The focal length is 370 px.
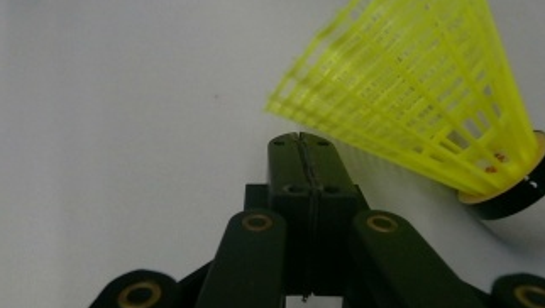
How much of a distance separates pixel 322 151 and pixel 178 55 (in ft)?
0.25

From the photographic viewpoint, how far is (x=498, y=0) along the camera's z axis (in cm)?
12.8

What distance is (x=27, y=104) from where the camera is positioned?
141mm

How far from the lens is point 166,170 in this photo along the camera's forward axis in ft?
0.42

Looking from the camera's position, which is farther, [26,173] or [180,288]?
[26,173]

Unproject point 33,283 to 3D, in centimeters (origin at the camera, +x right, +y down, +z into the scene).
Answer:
(-8.1, 4.4, 12.3)

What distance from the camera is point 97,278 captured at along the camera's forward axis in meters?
0.12

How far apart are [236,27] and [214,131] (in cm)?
4.2

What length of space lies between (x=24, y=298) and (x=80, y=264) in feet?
0.07

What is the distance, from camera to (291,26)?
135mm

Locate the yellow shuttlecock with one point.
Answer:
(444, 92)

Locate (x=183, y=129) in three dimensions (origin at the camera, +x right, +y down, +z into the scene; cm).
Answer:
(-3.2, -0.9, 13.0)

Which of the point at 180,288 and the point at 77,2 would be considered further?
the point at 77,2

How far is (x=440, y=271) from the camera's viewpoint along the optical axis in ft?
0.19

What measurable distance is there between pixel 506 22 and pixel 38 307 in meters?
0.18

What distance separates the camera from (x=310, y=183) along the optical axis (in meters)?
0.08

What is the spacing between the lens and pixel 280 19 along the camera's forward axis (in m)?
0.14

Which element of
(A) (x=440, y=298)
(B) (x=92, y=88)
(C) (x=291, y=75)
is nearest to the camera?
(A) (x=440, y=298)
